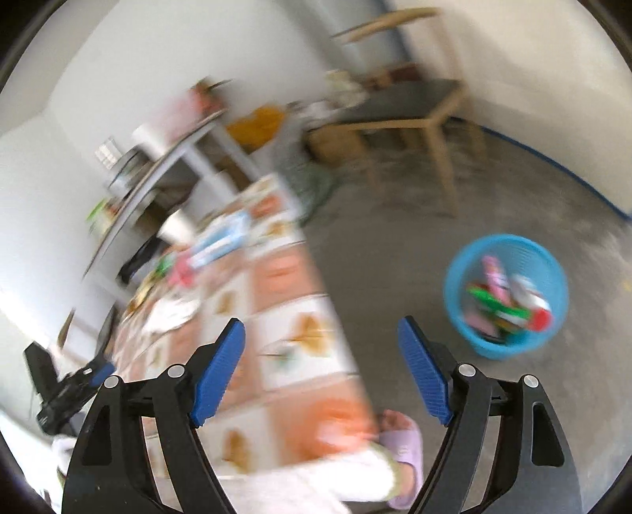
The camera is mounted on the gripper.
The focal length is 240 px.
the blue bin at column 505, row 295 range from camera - 34.5 centimeters
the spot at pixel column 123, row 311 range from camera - 117.5 centimeters
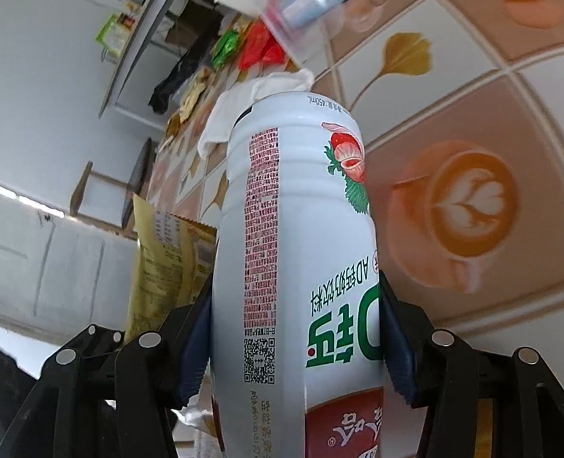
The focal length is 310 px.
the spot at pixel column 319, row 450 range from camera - 7.5 centimeters
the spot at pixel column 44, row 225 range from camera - 162.3 centimeters
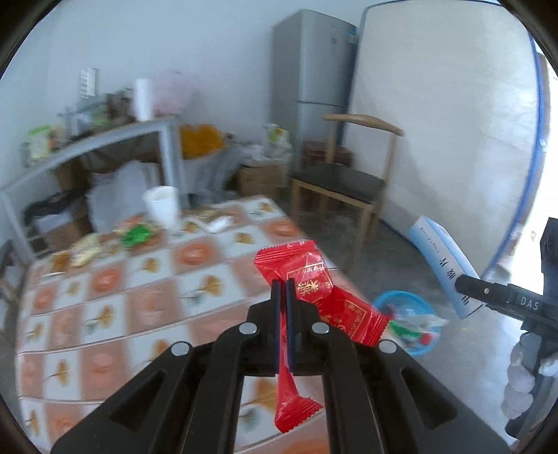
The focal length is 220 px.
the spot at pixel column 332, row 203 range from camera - 160.7 centimeters
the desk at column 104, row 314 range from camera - 24.8 centimeters
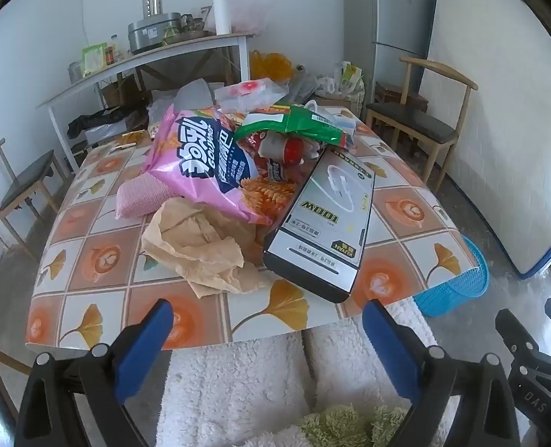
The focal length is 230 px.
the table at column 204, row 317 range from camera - 18.1 centimeters
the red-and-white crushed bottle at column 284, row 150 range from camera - 28.6 centimeters
